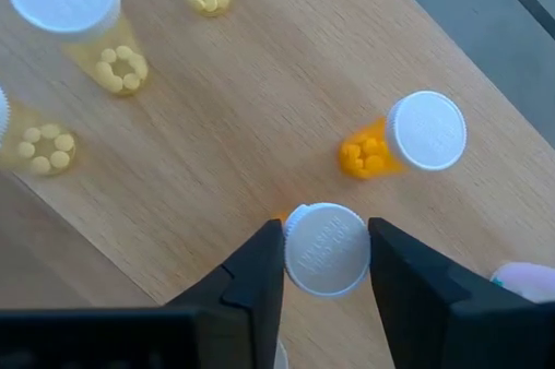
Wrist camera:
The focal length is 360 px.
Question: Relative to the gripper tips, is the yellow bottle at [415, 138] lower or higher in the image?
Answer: Higher.

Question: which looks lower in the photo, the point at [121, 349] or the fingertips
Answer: The point at [121, 349].

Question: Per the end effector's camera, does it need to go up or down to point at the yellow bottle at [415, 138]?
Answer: Up.

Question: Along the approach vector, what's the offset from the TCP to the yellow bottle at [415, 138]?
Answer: 1.3 cm.

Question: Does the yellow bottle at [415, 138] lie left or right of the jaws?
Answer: Right.

